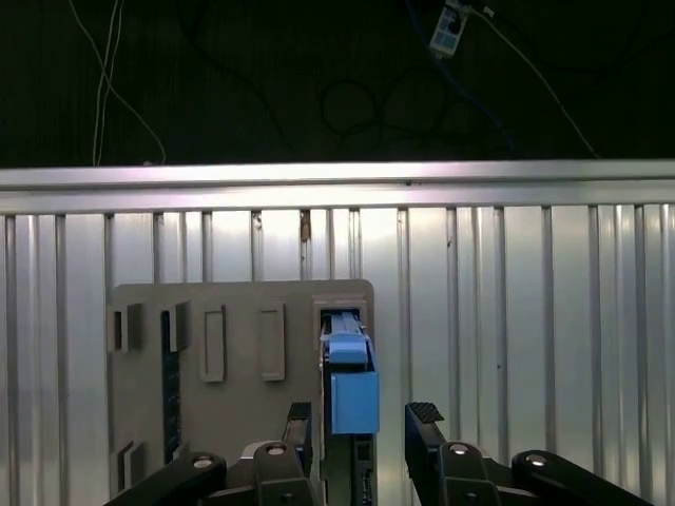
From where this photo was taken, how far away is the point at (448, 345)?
0.343 m
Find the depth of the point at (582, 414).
0.345 m
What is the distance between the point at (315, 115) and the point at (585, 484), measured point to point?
1.176 m
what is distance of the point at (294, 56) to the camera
1.172 m
